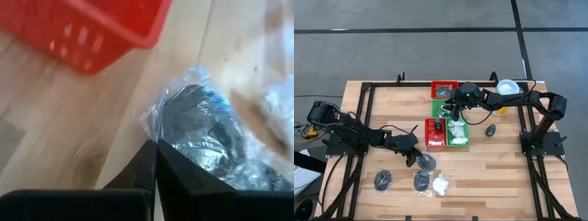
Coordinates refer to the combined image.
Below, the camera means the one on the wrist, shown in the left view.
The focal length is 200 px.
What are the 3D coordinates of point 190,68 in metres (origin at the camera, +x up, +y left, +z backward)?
(0.036, -0.037, -0.173)

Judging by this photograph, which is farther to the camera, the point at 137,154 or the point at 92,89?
the point at 92,89

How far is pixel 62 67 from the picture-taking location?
11.7cm

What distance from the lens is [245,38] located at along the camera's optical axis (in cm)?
23.8

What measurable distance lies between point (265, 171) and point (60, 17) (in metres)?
0.18

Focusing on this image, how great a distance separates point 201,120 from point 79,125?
86 mm

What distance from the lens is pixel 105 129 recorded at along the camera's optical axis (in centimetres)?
11.8

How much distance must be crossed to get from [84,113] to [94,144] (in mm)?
19

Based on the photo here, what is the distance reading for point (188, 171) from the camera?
0.230 feet

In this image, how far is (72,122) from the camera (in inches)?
4.33

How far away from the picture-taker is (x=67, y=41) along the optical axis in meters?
0.09

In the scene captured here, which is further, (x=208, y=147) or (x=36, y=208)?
(x=208, y=147)

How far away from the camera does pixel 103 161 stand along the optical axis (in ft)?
0.37

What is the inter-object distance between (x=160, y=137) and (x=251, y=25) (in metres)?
0.22

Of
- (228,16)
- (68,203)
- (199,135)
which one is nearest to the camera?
(68,203)

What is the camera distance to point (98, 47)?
87 millimetres

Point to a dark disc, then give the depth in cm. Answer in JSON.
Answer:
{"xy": [203, 131], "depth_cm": 14.5}

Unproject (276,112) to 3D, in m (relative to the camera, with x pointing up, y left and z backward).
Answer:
(-0.002, -0.119, -0.187)
